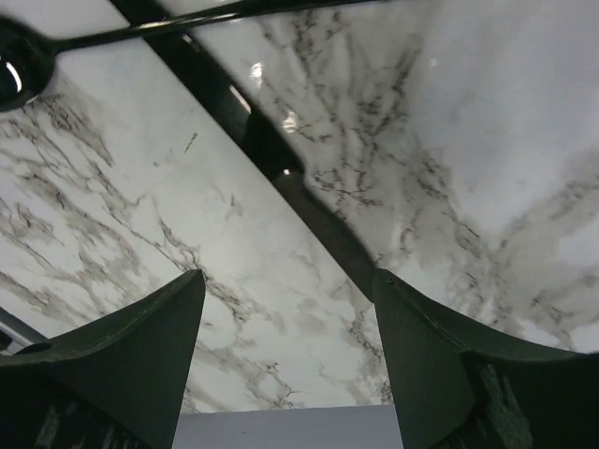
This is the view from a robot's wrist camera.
Could you figure out which of pixel <110, 431> and pixel <563, 134> is farther away? Reply in plain English.
Probably pixel <563, 134>.
What's farther from the viewpoint: pixel <214, 382> or pixel <394, 186>? Reply in plain English.
It's pixel <214, 382>.
What's the range from the camera to pixel <428, 163>, in cm? Roughly is fine. Reply in plain English.
16 cm.
How far from the camera would you say pixel <106, 85> is, in cm? Roughly is fine. Reply in plain English.
Somewhere near 16 cm.
Find the depth of pixel <467, 261>. Answer in cm. Roughly is fine. Reply in plain English.
Depth: 20 cm.
Estimate the distance that separates pixel <563, 134> and pixel <428, 163>. Answer in cm. Roughly is fine. Reply in plain English.
I'd say 5 cm.
Between pixel <106, 85> and pixel <214, 382>, what's the distance, in cm? Roughly is fine. Reply in plain English.
~29 cm
